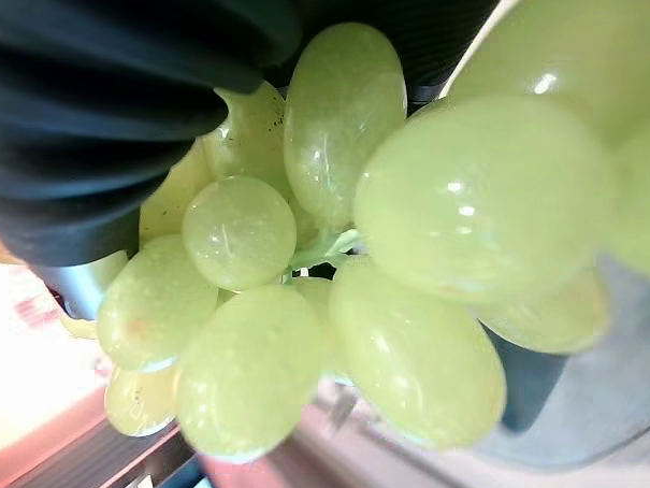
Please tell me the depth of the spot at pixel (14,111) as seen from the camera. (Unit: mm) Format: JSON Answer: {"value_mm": 52}
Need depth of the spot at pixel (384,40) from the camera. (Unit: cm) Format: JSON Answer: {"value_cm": 7.2}
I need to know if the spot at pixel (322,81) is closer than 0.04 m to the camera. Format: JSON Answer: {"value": false}
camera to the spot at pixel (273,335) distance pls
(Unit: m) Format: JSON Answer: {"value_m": 0.072}
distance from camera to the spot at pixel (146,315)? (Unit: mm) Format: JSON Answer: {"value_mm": 72}
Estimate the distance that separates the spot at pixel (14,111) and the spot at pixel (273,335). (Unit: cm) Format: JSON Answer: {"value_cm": 6.0}
